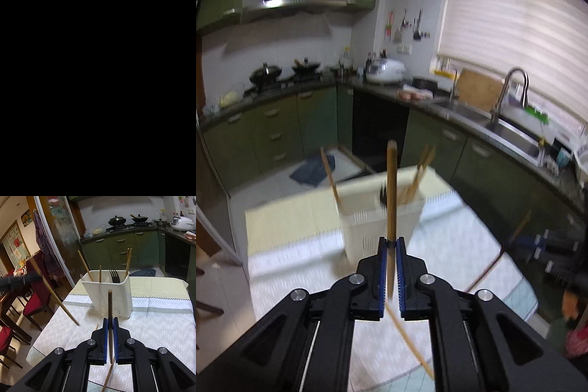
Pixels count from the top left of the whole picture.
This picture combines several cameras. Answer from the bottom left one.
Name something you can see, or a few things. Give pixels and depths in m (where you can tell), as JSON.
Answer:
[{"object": "holder", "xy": [123, 294], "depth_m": 0.272}, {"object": "darker chopstick", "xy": [110, 303]}, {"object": "black fork", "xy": [114, 276], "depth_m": 0.314}, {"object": "patterned white cloth", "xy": [160, 328], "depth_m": 0.272}]

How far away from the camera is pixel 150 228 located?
4.135 feet

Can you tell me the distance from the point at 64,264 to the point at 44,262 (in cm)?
39.9

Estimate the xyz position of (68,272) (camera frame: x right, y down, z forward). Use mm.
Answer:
(-359, -259, 1191)

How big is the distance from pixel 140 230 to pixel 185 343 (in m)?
1.659

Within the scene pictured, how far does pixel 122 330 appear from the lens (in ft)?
0.319

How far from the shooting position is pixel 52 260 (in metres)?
1.211

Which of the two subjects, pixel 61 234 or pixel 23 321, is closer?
pixel 61 234

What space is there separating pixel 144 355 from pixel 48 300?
4.704ft

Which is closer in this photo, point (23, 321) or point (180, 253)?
point (180, 253)

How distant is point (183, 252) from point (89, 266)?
156.8 cm

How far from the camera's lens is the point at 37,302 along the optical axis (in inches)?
48.35

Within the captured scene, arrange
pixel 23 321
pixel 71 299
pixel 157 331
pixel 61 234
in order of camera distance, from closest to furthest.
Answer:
pixel 157 331 < pixel 71 299 < pixel 61 234 < pixel 23 321

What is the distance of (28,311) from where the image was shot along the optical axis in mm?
1173

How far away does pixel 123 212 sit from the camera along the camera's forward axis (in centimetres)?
154.3

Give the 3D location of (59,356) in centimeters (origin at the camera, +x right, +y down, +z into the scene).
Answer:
(-2.9, 4.5, 6.3)

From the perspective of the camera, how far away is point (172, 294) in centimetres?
34.7

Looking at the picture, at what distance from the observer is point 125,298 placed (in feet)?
0.929
